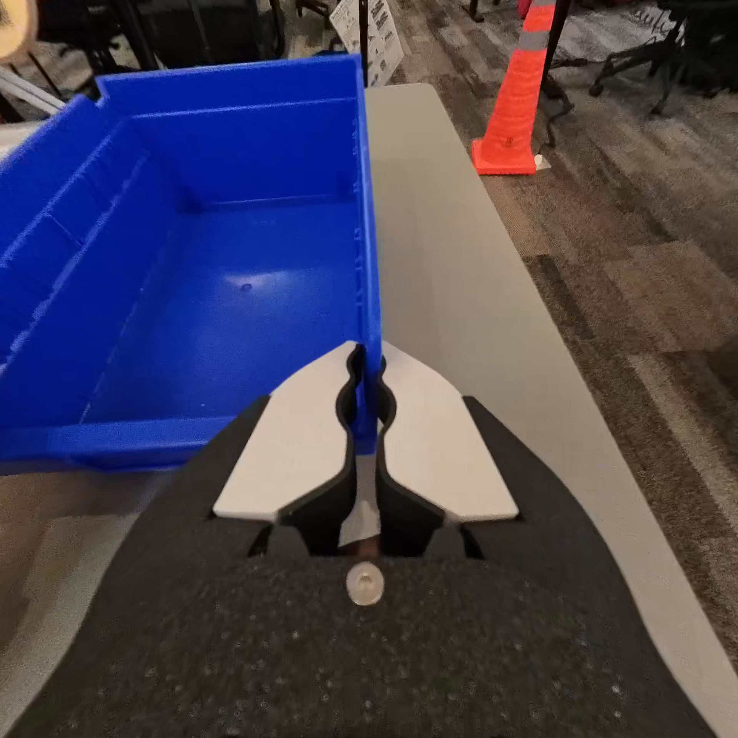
From the lens, the spot at x=301, y=329 is about 0.233 m away.
A string stretched from the spot at x=520, y=428 to the spot at x=34, y=30 would measure 0.505 m.
The actual distance between the spot at x=730, y=378 and the spot at x=301, y=329 is close to 1.273 m.
The camera sees the spot at x=80, y=522 at a depth of 0.171 m.
Measured from the camera, the spot at x=551, y=216 is 1.357 m away.
Judging by eye, the spot at x=730, y=378 is 0.888 m from the camera.
The spot at x=520, y=428 is at a depth of 0.184 m.
Measured point to point, the spot at x=337, y=282 and the spot at x=551, y=216 are 1.503 m apart.
